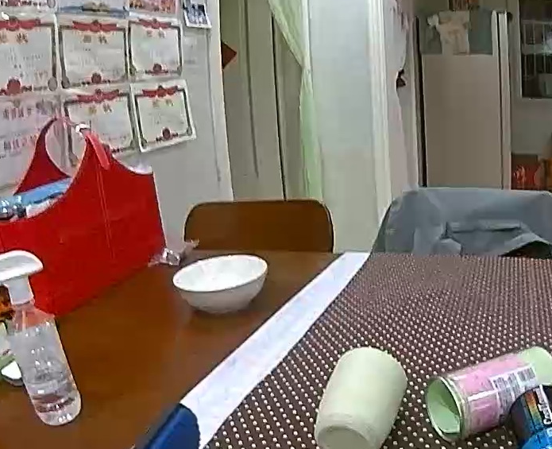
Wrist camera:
How far does the tabletop located at (136, 340) lie from the point of view of this shot (millimeters)? Format: JSON
Answer:
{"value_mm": 753}
Could you estimate how far the spot at (168, 111) is from the camera (millimeters)? Format: JSON
Answer:
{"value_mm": 1526}
In this picture, how far from the camera is the spot at (488, 182) (millimeters)? Format: JSON
Answer:
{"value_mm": 3799}
What depth does the camera see the spot at (506, 44) at (millimeters)? Format: JSON
Answer:
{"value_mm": 3461}
Range to the spray bottle located at (40, 364) (millimeters)? Format: JSON
Answer:
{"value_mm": 536}
For this image, determine the depth of the spot at (325, 440). Answer in millimeters. Format: JSON
Answer:
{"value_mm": 414}
